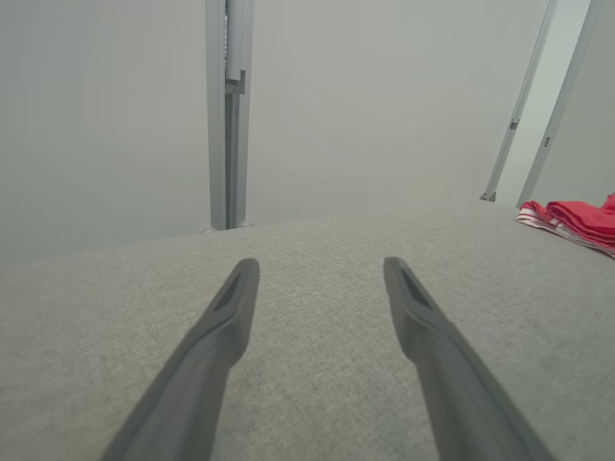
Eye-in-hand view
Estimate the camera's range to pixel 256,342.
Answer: 144 mm.
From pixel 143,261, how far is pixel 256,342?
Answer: 118 mm.
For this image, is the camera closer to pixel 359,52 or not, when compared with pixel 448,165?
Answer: Yes.
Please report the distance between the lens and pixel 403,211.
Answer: 378 mm.
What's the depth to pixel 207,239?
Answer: 259 mm.
